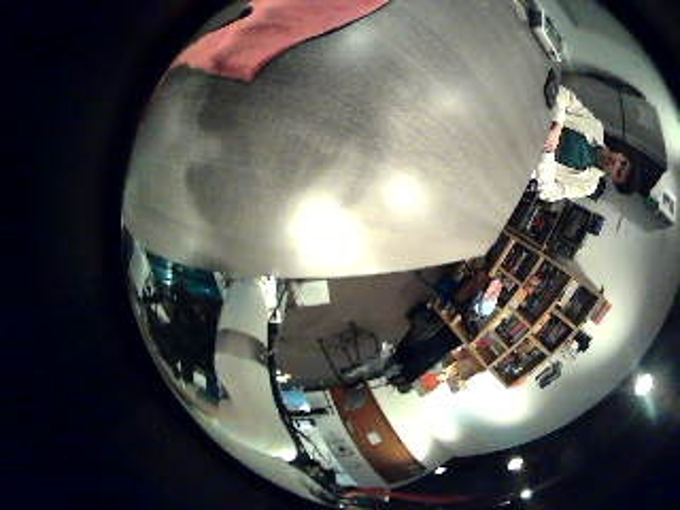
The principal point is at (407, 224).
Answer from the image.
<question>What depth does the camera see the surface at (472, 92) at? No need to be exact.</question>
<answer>approximately 184 mm</answer>
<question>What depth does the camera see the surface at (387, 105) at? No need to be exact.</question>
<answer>approximately 148 mm</answer>
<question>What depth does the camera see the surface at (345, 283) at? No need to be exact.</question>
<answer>approximately 1258 mm</answer>
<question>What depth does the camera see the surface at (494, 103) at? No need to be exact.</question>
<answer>approximately 210 mm</answer>
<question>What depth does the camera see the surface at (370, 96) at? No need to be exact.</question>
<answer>approximately 135 mm</answer>
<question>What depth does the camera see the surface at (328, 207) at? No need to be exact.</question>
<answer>approximately 170 mm</answer>
